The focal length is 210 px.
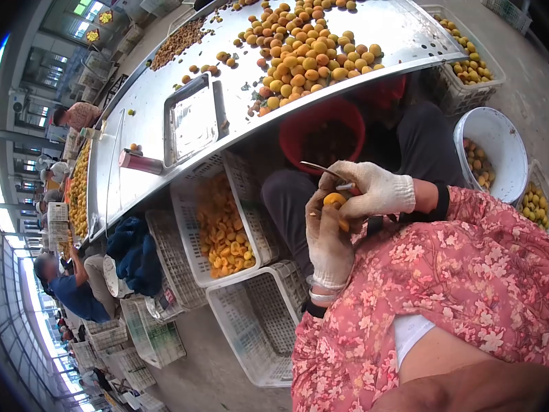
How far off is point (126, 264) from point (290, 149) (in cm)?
85.6

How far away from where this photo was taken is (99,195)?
1.127 m

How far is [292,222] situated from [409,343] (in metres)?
0.371

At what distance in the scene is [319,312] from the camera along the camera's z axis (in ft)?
0.992

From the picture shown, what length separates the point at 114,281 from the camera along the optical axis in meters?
1.131

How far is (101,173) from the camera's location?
110.5 centimetres

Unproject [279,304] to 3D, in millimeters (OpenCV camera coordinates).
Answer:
(21, 476, 944)

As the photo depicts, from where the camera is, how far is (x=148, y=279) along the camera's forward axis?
29.84 inches

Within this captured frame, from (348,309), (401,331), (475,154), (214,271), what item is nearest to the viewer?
(401,331)

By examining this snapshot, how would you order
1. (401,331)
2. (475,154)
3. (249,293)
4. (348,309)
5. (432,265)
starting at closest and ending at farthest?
(401,331)
(432,265)
(348,309)
(475,154)
(249,293)

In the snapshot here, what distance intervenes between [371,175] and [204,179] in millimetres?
884

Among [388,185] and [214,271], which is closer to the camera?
[388,185]

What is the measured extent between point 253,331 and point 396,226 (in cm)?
85.7

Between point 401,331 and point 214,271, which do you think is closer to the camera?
point 401,331

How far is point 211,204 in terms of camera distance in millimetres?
1032

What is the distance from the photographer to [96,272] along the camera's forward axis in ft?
3.692

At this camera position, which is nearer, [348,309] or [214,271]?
[348,309]

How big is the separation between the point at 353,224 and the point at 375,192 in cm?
6.6

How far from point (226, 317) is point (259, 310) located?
0.223m

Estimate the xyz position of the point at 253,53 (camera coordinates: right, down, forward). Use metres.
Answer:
(-0.086, -0.569, 0.631)

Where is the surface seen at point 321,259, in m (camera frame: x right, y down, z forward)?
(0.067, 0.076, 0.290)

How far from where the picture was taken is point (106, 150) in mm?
1096

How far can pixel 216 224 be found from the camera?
87.0 centimetres
